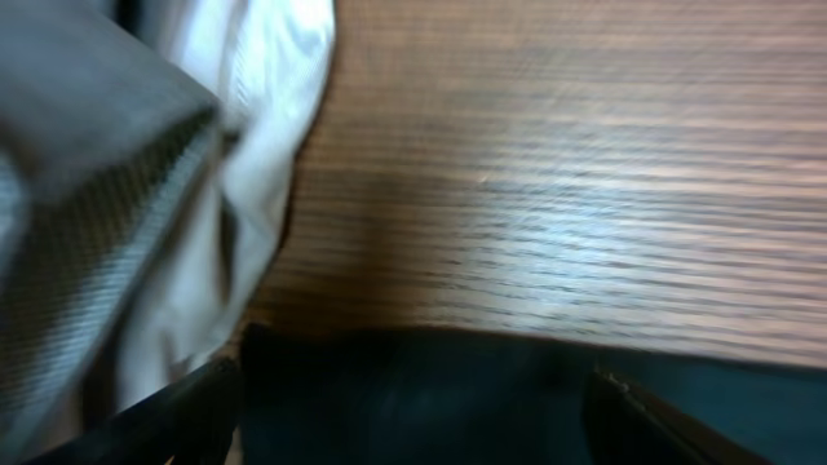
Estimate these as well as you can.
whats the distance gripper tips -> the cloth at pixel (251, 45)
I need it in centimeters. Answer in a sentence.
=> It's 8.9 centimeters.
